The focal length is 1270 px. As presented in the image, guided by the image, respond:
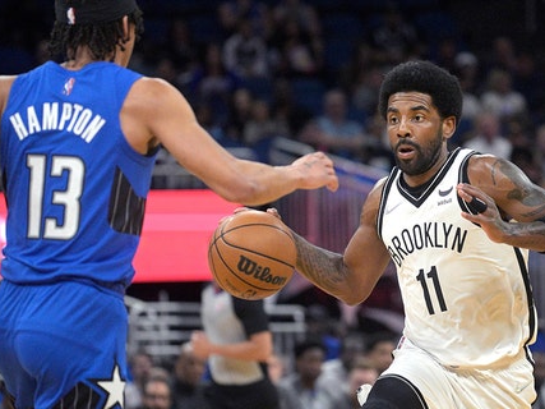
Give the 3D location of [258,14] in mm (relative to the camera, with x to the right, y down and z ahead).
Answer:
(-200, -2708, 18101)

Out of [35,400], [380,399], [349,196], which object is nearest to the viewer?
[35,400]

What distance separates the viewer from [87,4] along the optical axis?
4.68 metres

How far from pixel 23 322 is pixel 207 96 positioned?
1247 cm

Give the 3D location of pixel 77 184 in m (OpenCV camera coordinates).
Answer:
(-0.69, -0.07, 4.46)

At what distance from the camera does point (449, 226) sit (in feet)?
18.5

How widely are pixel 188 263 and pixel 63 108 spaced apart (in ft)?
28.5

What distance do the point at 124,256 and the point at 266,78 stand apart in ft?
42.6

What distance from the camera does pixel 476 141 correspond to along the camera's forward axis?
15906mm

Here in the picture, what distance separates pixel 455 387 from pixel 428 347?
0.23 m

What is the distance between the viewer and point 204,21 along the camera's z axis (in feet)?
60.7

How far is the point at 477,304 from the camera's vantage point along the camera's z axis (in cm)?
562

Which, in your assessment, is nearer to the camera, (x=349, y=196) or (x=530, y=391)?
(x=530, y=391)

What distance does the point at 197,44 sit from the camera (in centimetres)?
1790

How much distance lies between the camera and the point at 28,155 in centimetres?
451

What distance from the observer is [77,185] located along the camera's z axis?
176 inches

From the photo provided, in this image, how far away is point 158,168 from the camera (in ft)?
41.8

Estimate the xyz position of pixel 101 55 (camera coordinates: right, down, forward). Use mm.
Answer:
(-638, -555, 4740)

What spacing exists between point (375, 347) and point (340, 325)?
1.88 m

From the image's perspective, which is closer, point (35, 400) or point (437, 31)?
point (35, 400)

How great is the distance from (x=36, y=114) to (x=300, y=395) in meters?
7.23

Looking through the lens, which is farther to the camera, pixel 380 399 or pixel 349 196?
pixel 349 196

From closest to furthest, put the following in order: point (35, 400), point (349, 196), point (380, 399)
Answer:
point (35, 400) → point (380, 399) → point (349, 196)
